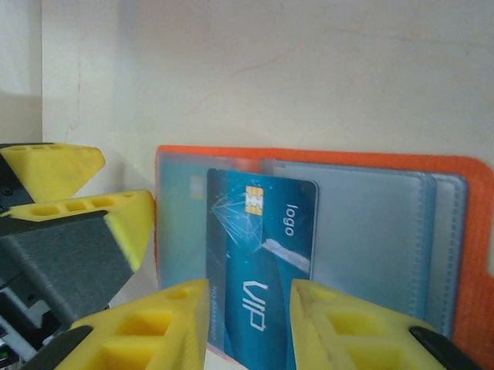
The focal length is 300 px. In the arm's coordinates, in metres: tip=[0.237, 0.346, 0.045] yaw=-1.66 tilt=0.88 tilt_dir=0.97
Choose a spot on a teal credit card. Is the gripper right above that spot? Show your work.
Teal credit card: pixel (261, 223)
Spot straight below the gripper: (305, 270)
Error right in the picture ≈ -0.022 m
Error up in the picture ≈ 0.015 m
Picture right, in the arm's axes = (cos(yaw), sin(yaw)) = (cos(-1.66), sin(-1.66)) = (-0.089, -0.996)
Picture up, in the arm's axes = (-sin(yaw), cos(yaw)) = (0.996, -0.089)
Move = error right · picture right + error up · picture up = -0.022 · (-0.089, -0.996) + 0.015 · (0.996, -0.089) = (0.017, 0.021) m
Target = tip + move = (0.237, 0.346) + (0.017, 0.021) = (0.254, 0.367) m
Length of the move = √(0.017² + 0.021²) = 0.027 m
Lined up (within 0.02 m)? 0.027 ≥ 0.02, so no
